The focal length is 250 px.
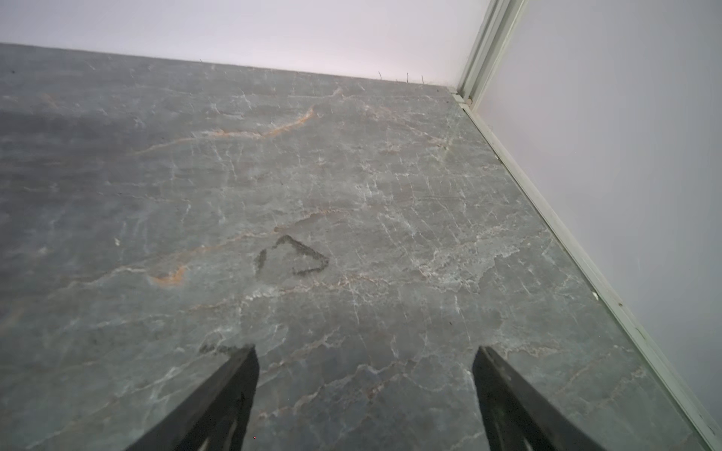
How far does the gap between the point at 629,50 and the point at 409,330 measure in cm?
32.5

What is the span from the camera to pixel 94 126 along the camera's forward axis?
23.4 cm

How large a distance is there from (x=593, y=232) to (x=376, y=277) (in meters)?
0.258

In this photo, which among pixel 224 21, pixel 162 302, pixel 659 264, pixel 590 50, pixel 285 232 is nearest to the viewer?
pixel 162 302

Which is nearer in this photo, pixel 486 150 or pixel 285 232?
pixel 285 232

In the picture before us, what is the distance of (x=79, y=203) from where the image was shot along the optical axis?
7.19 inches

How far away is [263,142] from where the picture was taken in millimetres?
254

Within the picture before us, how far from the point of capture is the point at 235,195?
206 mm

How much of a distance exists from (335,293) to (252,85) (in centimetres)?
28.0

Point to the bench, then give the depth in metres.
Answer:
[352, 176], 0.243 metres

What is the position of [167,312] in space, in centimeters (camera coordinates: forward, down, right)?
(14.7, 5.3, -11.5)

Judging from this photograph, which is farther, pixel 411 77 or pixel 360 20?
pixel 411 77

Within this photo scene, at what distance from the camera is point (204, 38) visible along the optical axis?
0.344 metres

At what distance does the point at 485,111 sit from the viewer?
42.0 centimetres

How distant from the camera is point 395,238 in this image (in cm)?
20.4

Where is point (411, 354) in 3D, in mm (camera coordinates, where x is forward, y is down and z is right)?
(153, 78, 28)

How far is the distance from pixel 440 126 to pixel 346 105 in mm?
122

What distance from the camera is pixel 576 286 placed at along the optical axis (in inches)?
7.97
